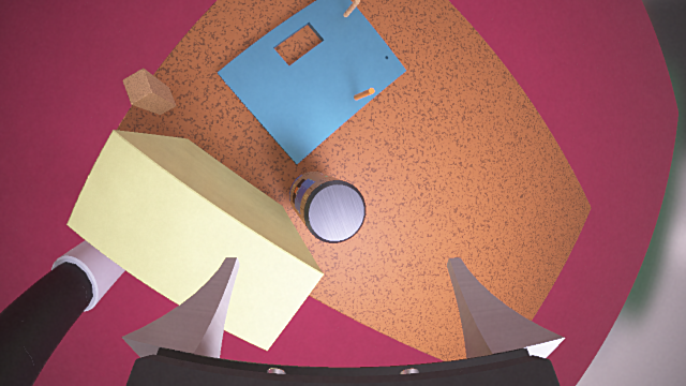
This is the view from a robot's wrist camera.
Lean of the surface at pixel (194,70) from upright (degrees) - 90°
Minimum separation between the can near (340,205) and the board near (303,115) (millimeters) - 15 millimetres
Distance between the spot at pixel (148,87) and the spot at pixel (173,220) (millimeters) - 173 millimetres
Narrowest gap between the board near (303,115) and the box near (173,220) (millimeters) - 56 millimetres
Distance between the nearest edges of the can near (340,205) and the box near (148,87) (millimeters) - 189 millimetres
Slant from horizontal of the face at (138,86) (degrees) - 0°
